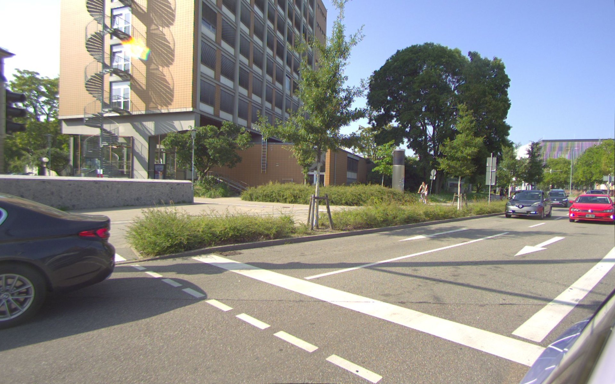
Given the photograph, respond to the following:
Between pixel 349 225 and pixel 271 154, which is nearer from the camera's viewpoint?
pixel 349 225

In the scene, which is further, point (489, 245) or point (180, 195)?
point (180, 195)

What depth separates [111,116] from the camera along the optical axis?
108ft

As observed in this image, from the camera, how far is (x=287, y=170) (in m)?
31.0

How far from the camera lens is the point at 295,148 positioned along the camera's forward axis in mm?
10909

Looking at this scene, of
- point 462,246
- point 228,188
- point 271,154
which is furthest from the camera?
point 271,154

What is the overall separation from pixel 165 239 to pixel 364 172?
127 ft

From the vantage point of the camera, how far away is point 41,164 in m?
34.9

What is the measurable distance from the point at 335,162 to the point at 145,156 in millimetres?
18774

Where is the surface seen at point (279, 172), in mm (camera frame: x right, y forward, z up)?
(-2360, 31209, 1442)

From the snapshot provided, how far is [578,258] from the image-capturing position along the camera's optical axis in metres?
7.04

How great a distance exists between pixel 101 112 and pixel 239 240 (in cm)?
2817

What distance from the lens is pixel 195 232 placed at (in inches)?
318

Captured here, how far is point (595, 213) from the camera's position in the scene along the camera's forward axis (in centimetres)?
1553

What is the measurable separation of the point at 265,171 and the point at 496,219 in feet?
67.5

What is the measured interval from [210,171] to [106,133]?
407 inches

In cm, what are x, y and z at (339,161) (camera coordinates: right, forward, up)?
(364, 3260, 270)

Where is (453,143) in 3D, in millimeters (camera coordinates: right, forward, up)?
(8539, 18059, 2450)

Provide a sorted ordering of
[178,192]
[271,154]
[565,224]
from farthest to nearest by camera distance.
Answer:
[271,154] → [178,192] → [565,224]

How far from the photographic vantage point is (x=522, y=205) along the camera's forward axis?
17851mm

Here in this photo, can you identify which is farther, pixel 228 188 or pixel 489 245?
pixel 228 188

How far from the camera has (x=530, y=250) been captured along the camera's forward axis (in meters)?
7.95

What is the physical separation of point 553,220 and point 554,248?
9.82 m
